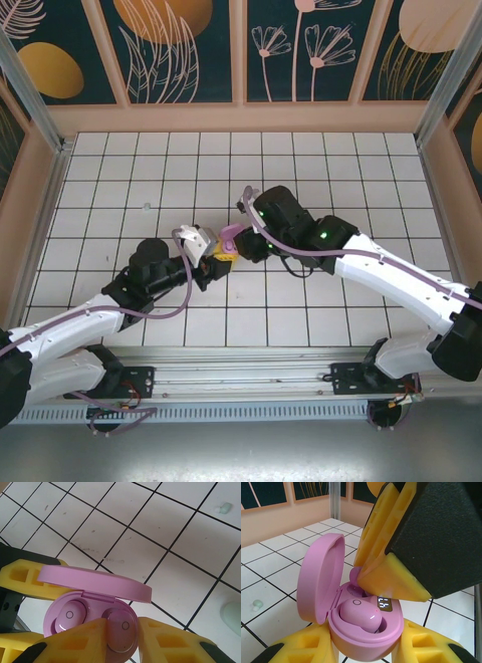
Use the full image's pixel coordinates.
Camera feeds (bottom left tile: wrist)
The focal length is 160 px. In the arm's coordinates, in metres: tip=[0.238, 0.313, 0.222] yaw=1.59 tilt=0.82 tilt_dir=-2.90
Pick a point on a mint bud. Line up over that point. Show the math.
Mint bud: at (223, 508)
Where the gripper would land: (121, 626)
Error right in the picture ≈ 0.154 m
Error up in the picture ≈ 0.199 m
Picture right, in the arm's axes = (cos(yaw), sin(yaw)) = (cos(1.59), sin(1.59)) = (-0.019, 1.000)
Picture up, in the arm's axes = (-sin(yaw), cos(yaw)) = (-1.000, -0.019)
Move = error right * picture right + error up * picture up = 0.154 * (-0.019, 1.000) + 0.199 * (-1.000, -0.019) = (-0.202, 0.150) m
Target = tip + move = (0.238, 0.313) + (-0.202, 0.150) = (0.036, 0.463) m
Length of the move = sqrt((-0.202)^2 + 0.150^2) = 0.252 m
Lined up before moving (within 0.02 m)? 0.252 >= 0.02, so no
